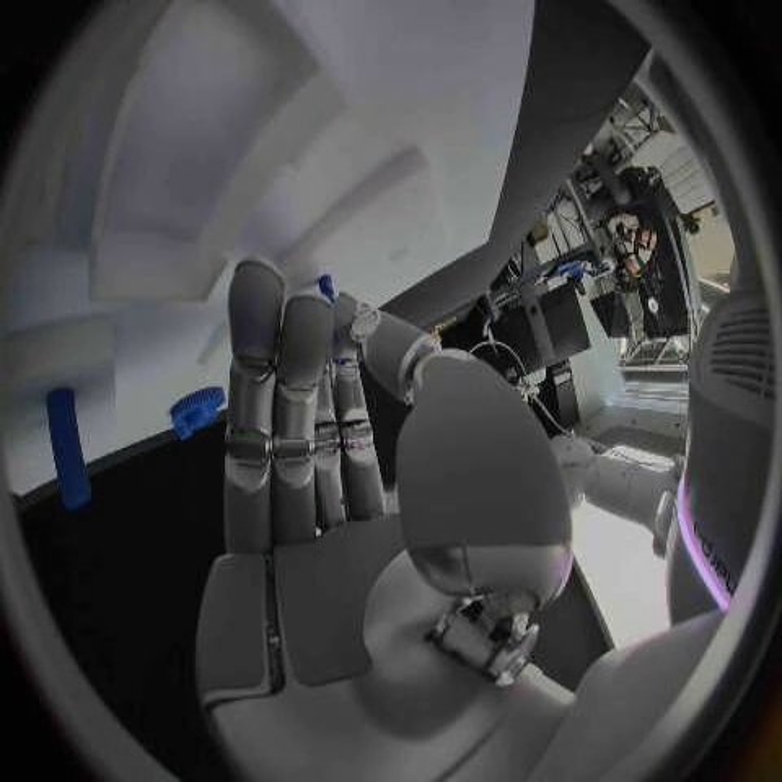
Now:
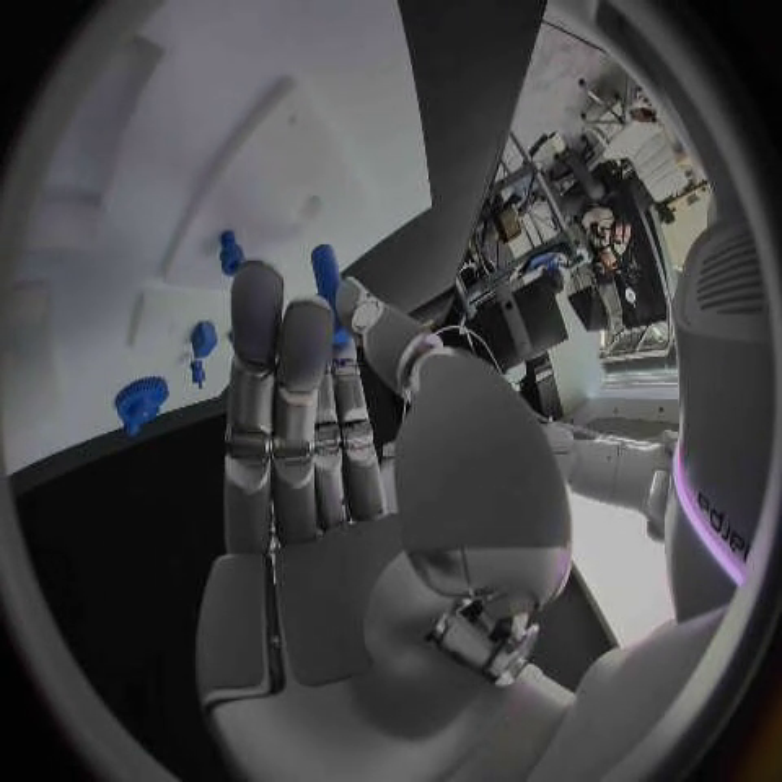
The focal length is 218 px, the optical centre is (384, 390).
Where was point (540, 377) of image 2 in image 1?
[558, 380]
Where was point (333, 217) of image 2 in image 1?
[408, 257]
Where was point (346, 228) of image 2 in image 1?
[415, 264]
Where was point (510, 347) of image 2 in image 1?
[533, 352]
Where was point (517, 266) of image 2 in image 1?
[543, 271]
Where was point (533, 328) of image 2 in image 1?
[556, 334]
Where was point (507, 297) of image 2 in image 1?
[532, 301]
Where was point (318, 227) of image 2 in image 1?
[394, 265]
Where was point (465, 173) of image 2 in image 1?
[519, 216]
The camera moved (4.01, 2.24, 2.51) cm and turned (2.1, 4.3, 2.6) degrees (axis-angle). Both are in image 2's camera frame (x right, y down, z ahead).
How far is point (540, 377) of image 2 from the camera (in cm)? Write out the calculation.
Match in image 1: (558, 380)
Lens distortion: too large to triangulate
Depth: about 265.1 cm
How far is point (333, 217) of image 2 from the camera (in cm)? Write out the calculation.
Match in image 1: (408, 257)
Lens distortion: too large to triangulate
Depth: about 13.6 cm
